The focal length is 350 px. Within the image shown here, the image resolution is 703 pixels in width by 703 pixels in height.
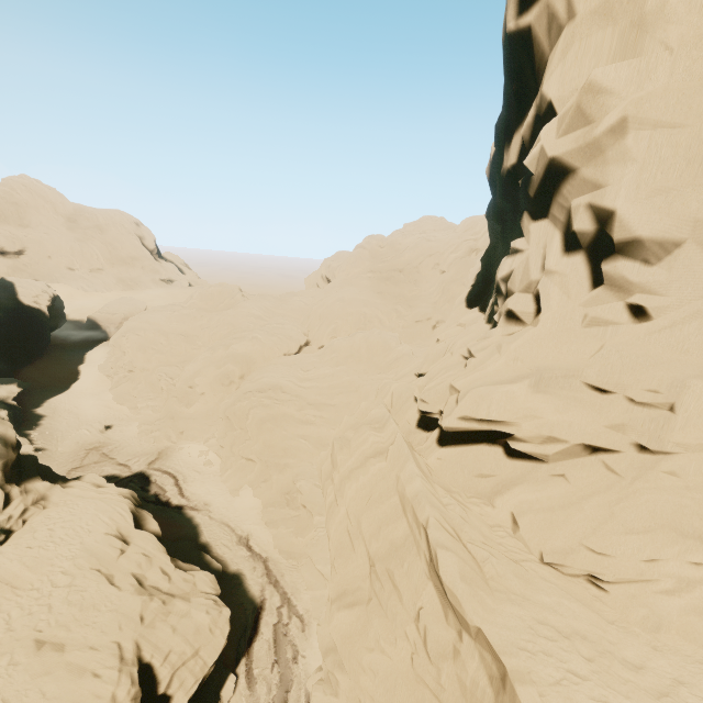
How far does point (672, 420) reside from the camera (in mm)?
8203

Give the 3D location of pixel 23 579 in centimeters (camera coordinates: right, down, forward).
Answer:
(-1573, 1093, 1686)

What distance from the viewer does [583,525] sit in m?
8.66

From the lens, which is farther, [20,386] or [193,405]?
[20,386]

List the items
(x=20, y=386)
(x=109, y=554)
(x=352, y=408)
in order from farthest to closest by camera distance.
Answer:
(x=20, y=386)
(x=352, y=408)
(x=109, y=554)

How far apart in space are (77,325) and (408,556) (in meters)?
83.9

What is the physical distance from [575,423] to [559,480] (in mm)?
1926

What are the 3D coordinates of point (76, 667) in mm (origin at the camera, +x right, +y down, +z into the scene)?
(-10776, 12368, 13766)

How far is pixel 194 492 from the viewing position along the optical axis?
33062mm

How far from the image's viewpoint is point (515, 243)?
10383 mm

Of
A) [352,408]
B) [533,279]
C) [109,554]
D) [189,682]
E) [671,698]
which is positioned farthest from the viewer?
[352,408]

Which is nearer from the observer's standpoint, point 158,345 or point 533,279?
point 533,279

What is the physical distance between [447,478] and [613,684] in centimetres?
532

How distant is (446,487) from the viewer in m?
10.7

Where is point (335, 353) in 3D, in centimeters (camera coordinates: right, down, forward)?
(-164, 17, 3622)

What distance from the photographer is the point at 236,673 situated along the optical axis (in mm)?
19828

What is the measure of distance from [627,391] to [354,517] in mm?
8875

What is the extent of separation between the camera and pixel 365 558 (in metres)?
11.5

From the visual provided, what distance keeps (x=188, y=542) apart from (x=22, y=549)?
1035 centimetres

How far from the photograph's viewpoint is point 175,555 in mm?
24812

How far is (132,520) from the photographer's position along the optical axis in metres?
22.1

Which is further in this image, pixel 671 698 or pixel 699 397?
pixel 699 397

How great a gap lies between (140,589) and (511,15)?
26.9 metres
